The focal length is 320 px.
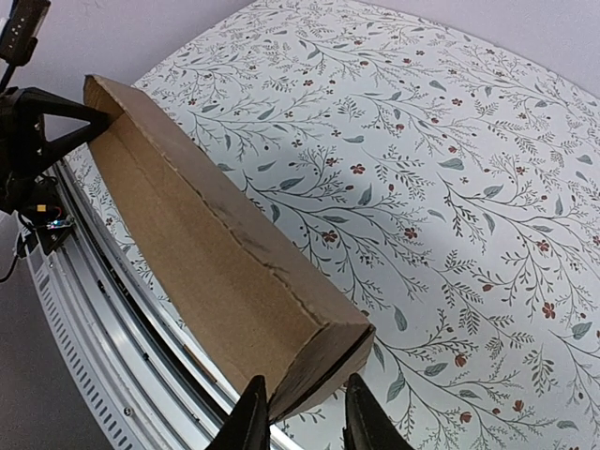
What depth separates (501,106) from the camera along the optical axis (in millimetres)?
398

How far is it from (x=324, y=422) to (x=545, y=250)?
29.8 centimetres

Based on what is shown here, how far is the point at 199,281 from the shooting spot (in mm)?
143

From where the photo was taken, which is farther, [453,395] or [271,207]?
[271,207]

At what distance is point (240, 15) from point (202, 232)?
2.490 feet

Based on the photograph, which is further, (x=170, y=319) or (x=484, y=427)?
(x=170, y=319)

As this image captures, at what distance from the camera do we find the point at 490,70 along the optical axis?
0.440 metres

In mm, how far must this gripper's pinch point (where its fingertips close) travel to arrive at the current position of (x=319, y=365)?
29

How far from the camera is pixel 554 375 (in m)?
0.226

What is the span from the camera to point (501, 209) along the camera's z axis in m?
0.323

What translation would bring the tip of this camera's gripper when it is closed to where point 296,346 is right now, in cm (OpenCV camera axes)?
(-0.3, -0.7, 1.9)

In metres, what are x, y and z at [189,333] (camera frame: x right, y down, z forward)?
(-0.121, 0.120, 0.319)

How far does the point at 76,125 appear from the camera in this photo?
0.573 meters

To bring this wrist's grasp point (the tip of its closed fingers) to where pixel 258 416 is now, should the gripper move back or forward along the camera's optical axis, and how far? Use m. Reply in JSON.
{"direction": "back", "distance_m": 0.020}

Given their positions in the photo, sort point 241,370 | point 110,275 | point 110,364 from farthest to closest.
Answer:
point 110,275 > point 110,364 > point 241,370

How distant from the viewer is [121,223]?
1.348ft

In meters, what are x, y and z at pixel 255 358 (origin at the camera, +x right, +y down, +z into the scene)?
(-0.019, 0.055, 0.122)

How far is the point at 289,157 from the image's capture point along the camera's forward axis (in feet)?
1.349

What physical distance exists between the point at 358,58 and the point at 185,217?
47.4cm

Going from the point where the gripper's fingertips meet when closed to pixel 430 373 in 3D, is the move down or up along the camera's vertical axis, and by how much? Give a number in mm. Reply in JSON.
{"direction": "down", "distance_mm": 88}

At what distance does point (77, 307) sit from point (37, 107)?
0.294 metres

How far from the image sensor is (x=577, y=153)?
337 mm

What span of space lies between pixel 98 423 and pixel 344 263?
350 millimetres

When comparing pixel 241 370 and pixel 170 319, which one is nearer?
pixel 241 370

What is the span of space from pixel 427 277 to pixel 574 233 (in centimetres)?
20.7

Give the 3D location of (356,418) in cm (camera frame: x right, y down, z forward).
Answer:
(1.4, 5.0, 7.1)

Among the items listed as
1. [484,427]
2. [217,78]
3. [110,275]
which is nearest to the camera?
[484,427]
